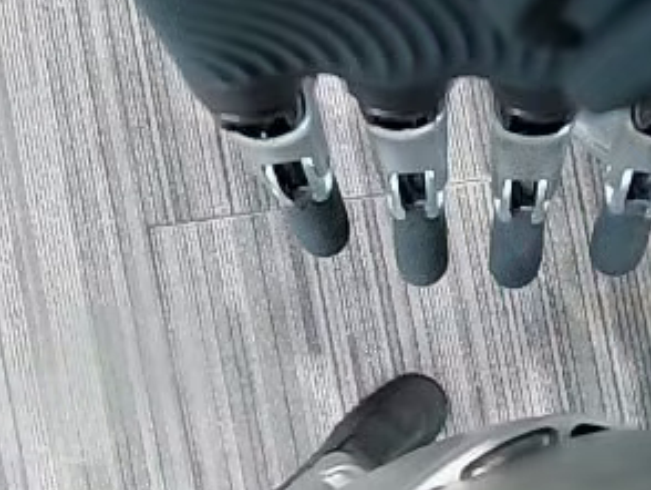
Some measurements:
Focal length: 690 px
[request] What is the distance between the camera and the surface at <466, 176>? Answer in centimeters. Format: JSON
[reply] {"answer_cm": 58.3}
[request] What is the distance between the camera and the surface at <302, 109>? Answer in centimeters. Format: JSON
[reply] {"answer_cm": 12.7}
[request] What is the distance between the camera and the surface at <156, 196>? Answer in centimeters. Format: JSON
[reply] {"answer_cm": 59.8}
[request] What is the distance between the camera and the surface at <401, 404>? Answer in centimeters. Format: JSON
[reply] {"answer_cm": 51.5}
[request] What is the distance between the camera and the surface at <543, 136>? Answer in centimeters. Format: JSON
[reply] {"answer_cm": 12.2}
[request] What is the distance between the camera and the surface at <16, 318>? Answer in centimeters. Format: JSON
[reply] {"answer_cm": 58.6}
